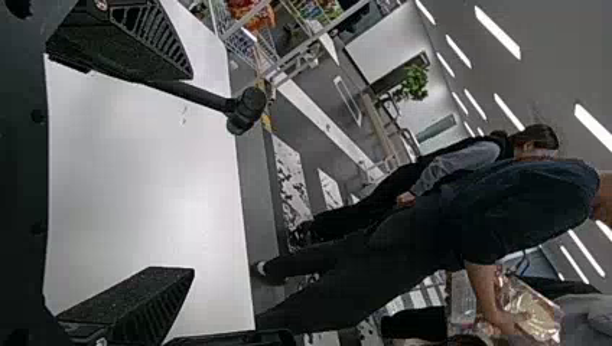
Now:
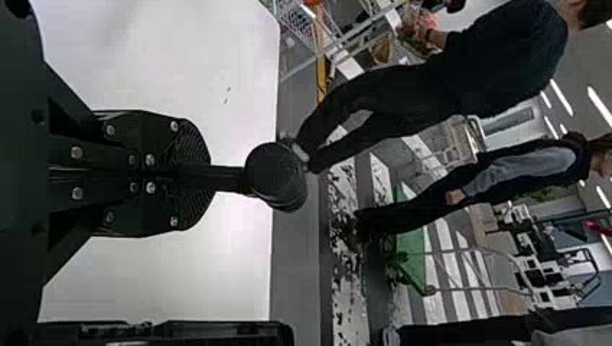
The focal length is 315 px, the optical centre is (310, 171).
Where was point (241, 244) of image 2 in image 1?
[219, 263]
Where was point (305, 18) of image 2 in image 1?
[246, 40]
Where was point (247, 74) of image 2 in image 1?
hidden
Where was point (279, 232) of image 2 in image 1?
hidden
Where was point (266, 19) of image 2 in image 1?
[212, 42]
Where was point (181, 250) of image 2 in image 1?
hidden
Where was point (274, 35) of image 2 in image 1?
[222, 56]
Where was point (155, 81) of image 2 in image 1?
[110, 104]
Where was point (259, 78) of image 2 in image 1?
hidden
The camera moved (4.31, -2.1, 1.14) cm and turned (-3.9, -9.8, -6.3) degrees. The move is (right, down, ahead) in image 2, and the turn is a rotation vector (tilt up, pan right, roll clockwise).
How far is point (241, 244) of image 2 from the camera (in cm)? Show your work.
In image 1: (219, 263)
Lens distortion: small
Without the rotation = (219, 263) rotated by (3.9, 9.8, 6.3) degrees = (268, 230)
Disparity in x = 268 - 241 = 27 px
Pixels from centre = 268 - 310 = -42 px
Depth = (focal length · move right - pixels from centre · move ahead) / disparity = (315 · 4.31 - (-42) · 1.14) / 27 = (1357.65 - (-47.88)) / 27 = 1405.53 / 27 = 52.1 cm
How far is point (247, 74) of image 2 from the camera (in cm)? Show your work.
In image 1: hidden, so can't triangulate
Depth by eye ≈ 71.7 cm
